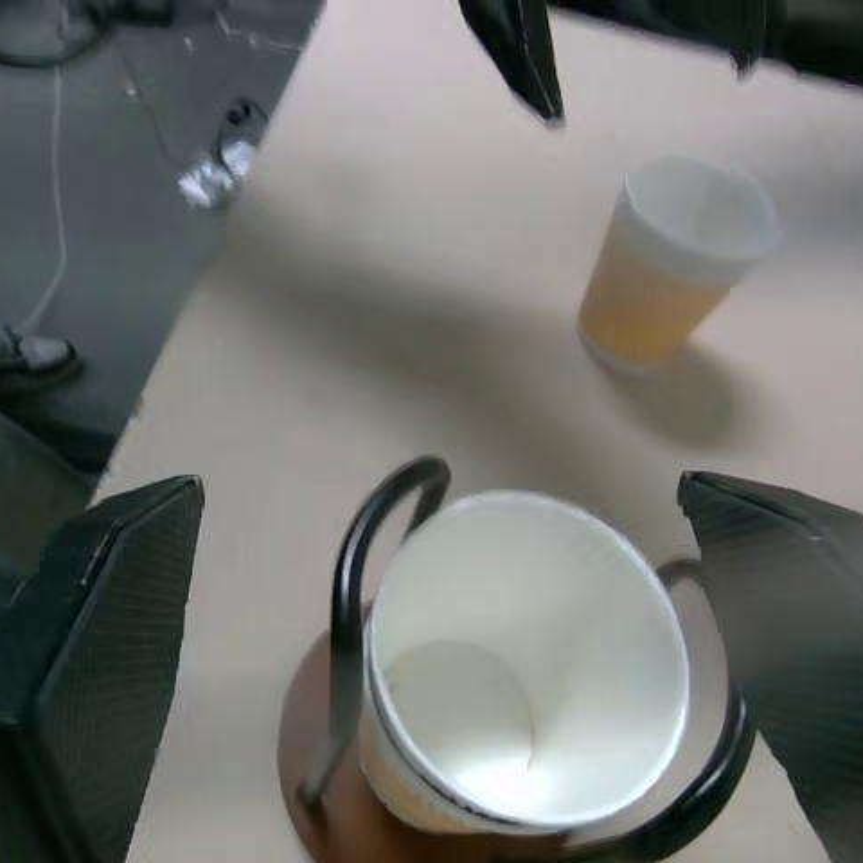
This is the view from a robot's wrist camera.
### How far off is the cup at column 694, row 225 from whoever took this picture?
Close to 0.308 m.

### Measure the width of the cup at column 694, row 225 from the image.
Approximately 0.065 m.

